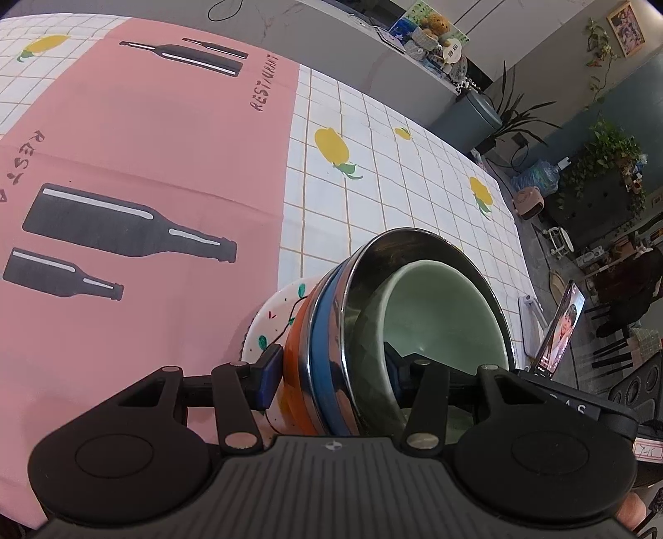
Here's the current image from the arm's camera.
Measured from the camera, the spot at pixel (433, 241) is 0.164 meters away.
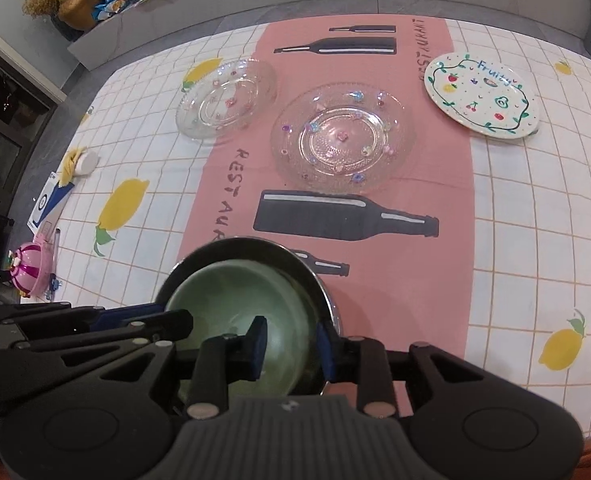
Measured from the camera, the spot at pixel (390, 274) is 0.248 meters away.
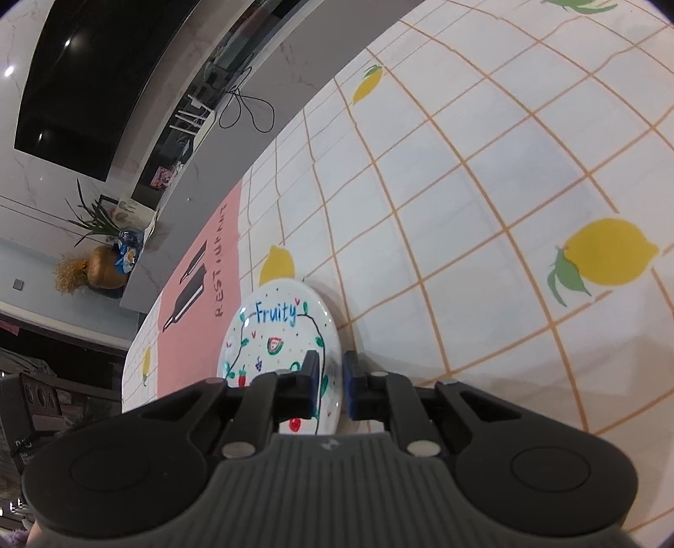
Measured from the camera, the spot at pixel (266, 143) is 1.298 meters away.
